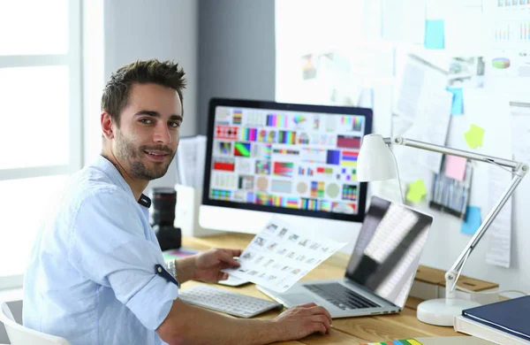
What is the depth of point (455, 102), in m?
2.15
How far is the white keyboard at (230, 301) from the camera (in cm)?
199.5
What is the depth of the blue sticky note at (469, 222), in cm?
214.5
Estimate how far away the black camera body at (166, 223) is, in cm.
250.2
